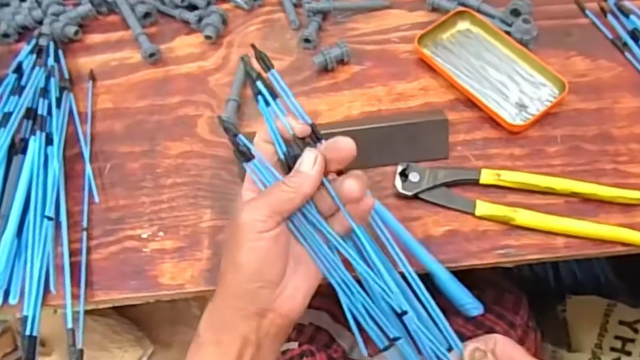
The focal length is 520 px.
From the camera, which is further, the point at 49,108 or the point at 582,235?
the point at 49,108

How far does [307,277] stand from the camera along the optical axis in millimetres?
362

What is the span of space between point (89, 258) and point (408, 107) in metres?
0.32

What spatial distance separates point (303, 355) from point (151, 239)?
0.24 metres

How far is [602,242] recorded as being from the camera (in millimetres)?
416

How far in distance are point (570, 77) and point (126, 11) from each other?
1.588 feet

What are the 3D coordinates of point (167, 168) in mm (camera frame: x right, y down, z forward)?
(-145, -12, 511)

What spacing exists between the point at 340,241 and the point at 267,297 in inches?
2.84

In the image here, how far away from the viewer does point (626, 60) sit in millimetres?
498

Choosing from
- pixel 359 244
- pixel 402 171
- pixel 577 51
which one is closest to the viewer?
pixel 359 244

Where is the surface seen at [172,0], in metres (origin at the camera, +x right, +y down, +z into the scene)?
(-0.165, -0.203, 0.588)

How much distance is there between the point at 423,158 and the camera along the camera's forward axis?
1.557 feet

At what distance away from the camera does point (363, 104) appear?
515 mm

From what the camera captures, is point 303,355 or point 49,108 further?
point 303,355

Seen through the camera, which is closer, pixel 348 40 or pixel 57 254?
pixel 57 254

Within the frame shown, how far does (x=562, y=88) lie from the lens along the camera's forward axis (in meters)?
0.47

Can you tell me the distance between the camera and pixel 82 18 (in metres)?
0.62

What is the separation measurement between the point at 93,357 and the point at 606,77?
0.67 meters

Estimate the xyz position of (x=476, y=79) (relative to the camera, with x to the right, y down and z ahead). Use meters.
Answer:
(0.156, -0.100, 0.507)

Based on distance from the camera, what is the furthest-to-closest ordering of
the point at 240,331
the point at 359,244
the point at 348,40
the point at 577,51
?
the point at 348,40 > the point at 577,51 > the point at 359,244 > the point at 240,331

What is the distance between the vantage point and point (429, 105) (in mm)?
500

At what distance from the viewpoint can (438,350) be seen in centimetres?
40.4

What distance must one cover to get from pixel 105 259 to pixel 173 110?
0.536 feet
